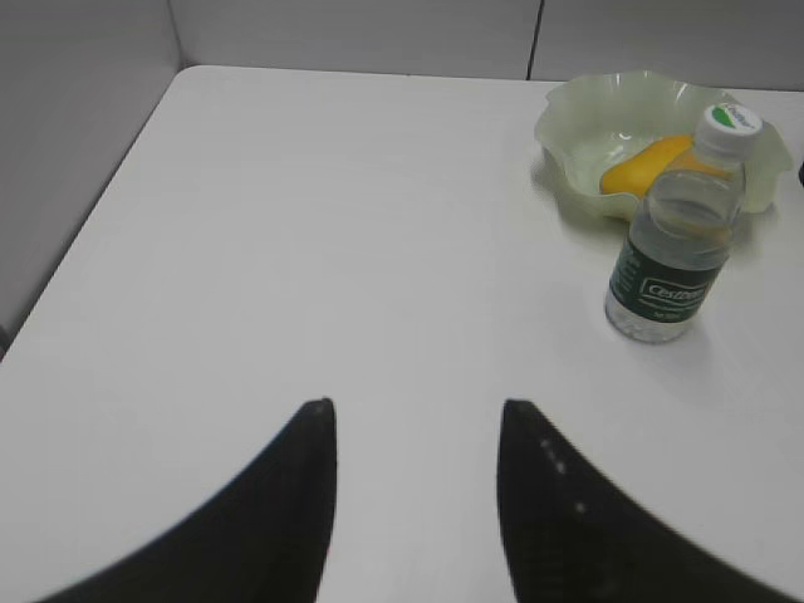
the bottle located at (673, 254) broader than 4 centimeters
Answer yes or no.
Yes
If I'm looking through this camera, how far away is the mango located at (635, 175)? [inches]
20.2
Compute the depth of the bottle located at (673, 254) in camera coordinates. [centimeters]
38.6
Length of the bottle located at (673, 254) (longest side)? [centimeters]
17.1
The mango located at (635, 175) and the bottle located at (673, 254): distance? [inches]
5.8
